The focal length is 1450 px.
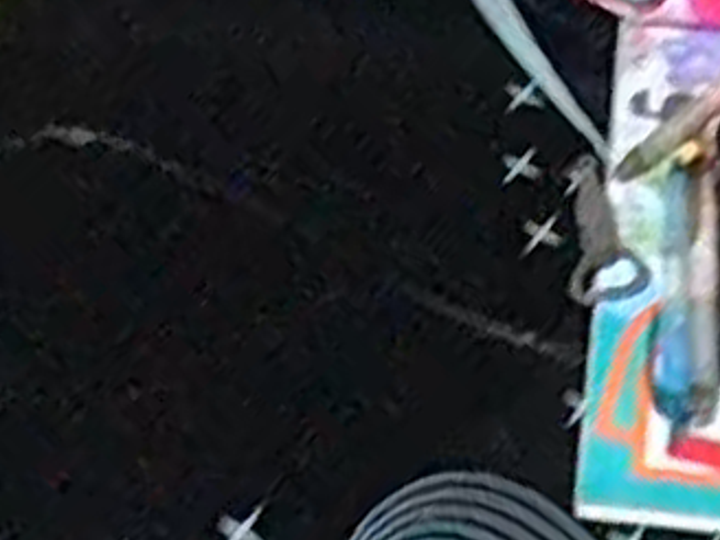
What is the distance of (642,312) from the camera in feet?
1.833

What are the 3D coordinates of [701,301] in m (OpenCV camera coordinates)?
(0.134, 0.013, 0.560)

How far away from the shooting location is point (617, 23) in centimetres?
65.9

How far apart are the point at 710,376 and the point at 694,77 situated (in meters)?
0.159

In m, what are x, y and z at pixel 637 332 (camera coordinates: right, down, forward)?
(0.107, 0.024, 0.554)

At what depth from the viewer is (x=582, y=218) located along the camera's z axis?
60.3cm

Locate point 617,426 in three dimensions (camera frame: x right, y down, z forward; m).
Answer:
(0.096, 0.058, 0.533)

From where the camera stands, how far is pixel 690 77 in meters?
0.633

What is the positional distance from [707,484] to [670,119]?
6.83 inches

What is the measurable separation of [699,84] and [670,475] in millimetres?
194

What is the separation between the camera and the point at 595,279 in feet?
1.895

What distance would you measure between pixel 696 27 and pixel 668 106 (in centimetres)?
4.9

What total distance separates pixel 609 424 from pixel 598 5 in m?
0.220

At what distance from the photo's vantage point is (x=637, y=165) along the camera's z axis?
60.3 centimetres

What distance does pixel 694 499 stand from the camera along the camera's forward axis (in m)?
0.517

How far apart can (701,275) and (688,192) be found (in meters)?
0.042

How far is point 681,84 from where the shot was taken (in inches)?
24.77

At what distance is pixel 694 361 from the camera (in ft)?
1.777
